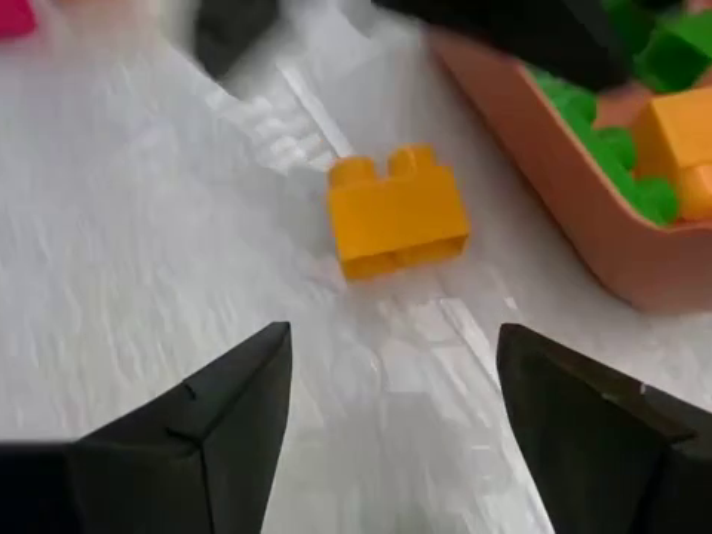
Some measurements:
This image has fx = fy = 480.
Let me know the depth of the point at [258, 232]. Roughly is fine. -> 28 cm or so.
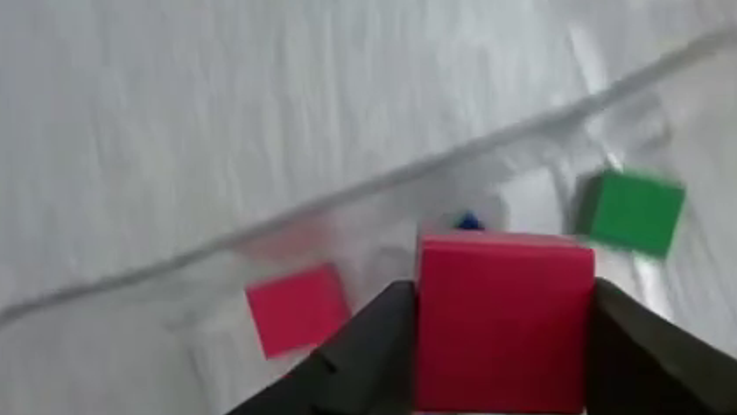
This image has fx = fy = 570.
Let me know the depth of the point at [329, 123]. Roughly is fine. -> 26 cm or so.
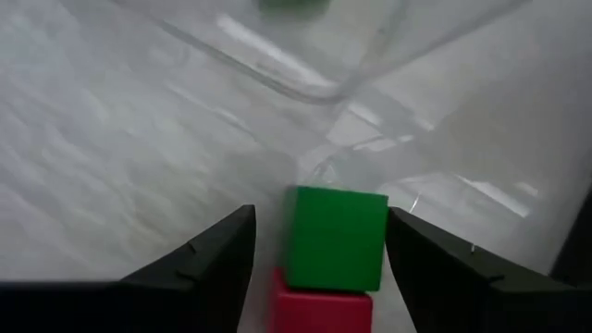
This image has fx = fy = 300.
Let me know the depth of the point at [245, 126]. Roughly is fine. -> 12 cm or so.
